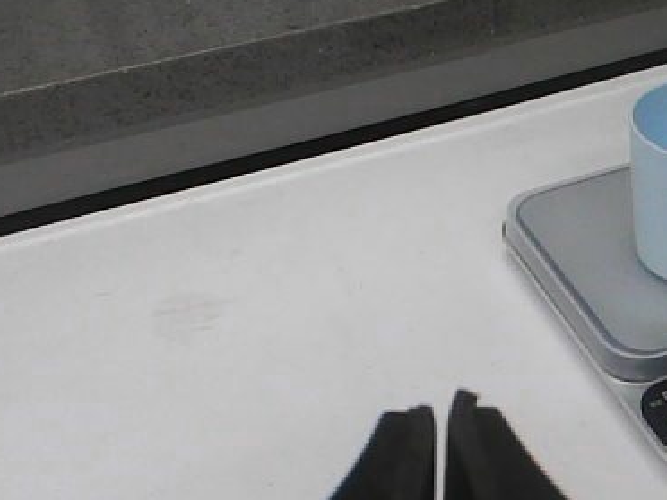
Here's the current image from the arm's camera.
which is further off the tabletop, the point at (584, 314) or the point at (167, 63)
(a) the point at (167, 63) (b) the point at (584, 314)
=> a
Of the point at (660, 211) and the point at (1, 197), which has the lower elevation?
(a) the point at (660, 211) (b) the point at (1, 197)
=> b
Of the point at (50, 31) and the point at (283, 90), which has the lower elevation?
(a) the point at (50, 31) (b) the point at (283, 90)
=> b
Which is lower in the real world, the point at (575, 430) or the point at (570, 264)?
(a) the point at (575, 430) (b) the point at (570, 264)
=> a
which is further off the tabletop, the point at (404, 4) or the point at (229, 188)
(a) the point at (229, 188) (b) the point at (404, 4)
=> b
